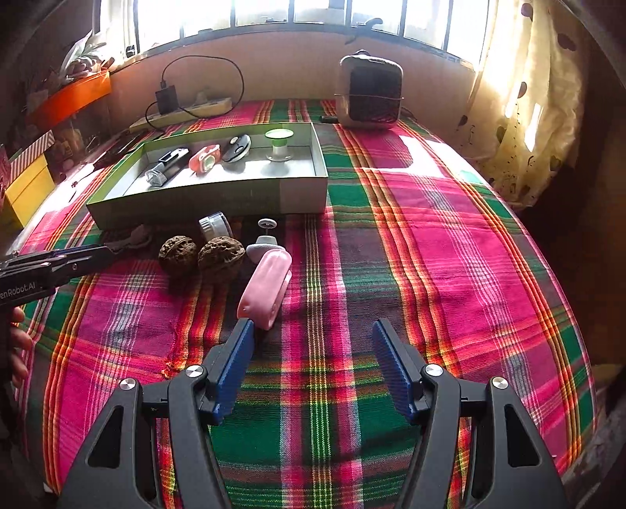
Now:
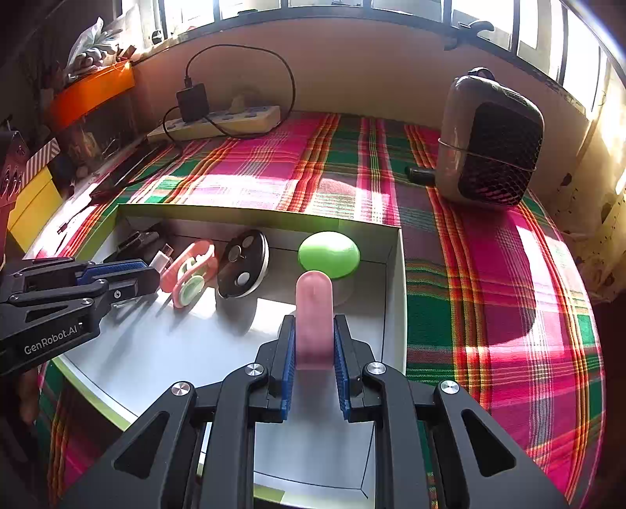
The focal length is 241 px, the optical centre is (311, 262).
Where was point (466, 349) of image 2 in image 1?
[362, 169]
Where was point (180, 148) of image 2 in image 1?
[161, 130]
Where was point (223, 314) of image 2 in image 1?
[227, 170]
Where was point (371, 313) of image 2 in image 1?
[304, 159]
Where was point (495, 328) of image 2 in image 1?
[381, 164]
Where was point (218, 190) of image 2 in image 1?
hidden
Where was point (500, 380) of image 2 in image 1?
[390, 180]
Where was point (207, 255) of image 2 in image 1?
[215, 148]
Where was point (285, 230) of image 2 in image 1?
[255, 135]
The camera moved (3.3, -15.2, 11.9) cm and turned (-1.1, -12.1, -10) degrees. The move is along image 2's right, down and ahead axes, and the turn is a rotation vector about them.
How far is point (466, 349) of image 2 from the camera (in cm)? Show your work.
Same point in image 1: (362, 169)
Lens distortion: too large to triangulate
Depth by eye ≈ 12.3 cm
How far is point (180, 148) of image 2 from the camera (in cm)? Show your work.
Same point in image 1: (161, 130)
Lens distortion: too large to triangulate
Depth by eye ≈ 32.0 cm
